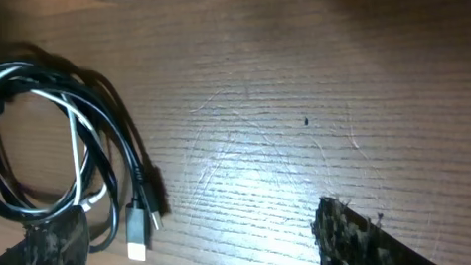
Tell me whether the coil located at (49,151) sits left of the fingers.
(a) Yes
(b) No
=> a
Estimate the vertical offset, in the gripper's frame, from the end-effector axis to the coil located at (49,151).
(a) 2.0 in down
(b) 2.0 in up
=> a
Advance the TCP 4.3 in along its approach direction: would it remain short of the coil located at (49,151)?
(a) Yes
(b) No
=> a
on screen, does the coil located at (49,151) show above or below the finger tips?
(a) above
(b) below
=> a
